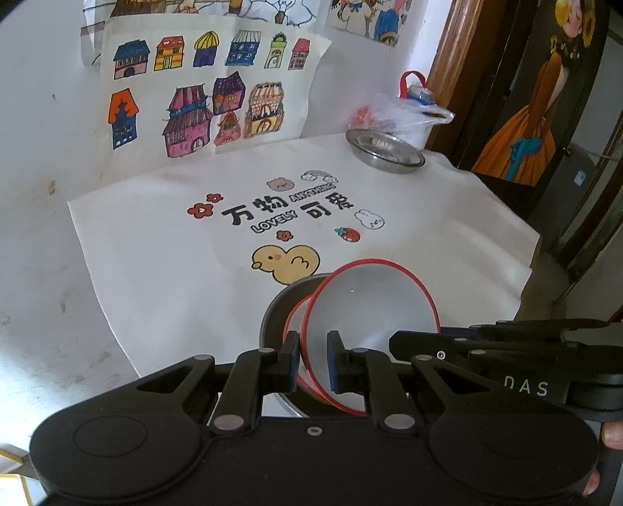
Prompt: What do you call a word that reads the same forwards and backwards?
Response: A palindrome

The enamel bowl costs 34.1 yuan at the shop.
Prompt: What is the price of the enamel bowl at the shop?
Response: 34.1 yuan

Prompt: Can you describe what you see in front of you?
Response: A black gripper is at a red-rimmed white bowl on a table with a white printed covering, with colorful drawings of houses on the wall behind and a metal dish near the back.

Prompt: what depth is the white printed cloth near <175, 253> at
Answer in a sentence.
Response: In camera coordinates, the white printed cloth near <175, 253> has a depth of 0.273 metres.

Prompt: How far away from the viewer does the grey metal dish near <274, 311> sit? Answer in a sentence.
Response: The grey metal dish near <274, 311> lies at roughly 0.192 metres from the camera.

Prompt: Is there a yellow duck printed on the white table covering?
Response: Yes, there is.

